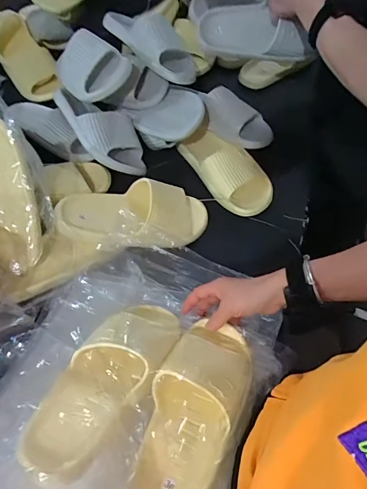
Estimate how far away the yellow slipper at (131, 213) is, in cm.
61.1
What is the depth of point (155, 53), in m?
0.736
